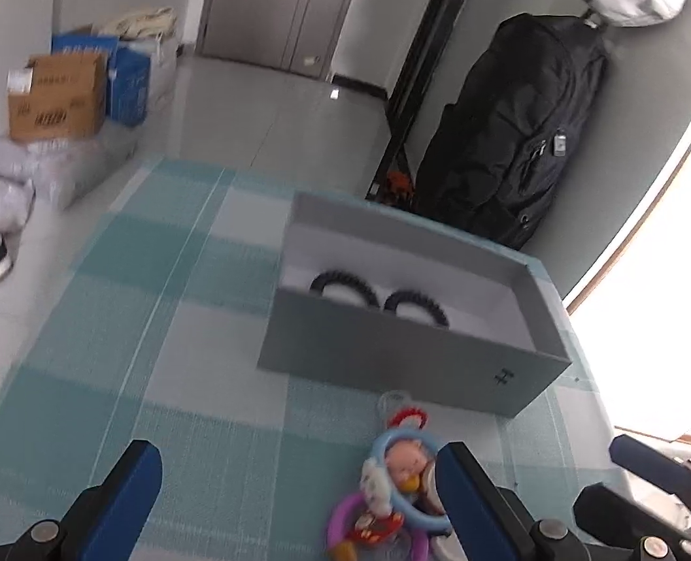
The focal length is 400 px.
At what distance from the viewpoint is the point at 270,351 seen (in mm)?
208

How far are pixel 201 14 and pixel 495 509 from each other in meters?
2.75

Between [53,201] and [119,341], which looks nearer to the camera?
[119,341]

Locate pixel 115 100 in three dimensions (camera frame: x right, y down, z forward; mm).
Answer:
(-693, -605, 1039)

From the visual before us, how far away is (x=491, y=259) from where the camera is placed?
0.945 ft

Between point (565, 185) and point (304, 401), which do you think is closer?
point (304, 401)

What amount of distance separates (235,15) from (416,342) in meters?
2.58

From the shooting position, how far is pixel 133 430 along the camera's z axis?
0.16m

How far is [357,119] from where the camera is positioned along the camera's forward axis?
6.401 feet

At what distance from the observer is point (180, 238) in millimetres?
275

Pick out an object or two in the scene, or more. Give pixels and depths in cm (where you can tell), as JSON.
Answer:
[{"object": "teal checked cloth", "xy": [180, 369], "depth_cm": 19.8}, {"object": "grey open box", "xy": [402, 350], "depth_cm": 20.7}, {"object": "purple ring", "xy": [376, 559]}, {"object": "black backpack", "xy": [513, 134], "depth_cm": 51.8}, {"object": "cardboard box", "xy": [59, 95], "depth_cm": 77.9}]

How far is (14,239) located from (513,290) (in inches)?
39.94

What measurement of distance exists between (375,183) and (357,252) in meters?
0.98

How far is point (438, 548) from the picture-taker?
16.6 centimetres

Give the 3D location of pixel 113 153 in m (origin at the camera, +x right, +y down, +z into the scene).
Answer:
(-0.638, -0.388, 0.973)

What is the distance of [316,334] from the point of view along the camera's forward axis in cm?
19.9

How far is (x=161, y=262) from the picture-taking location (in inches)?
9.90

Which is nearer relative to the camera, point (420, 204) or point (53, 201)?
point (420, 204)
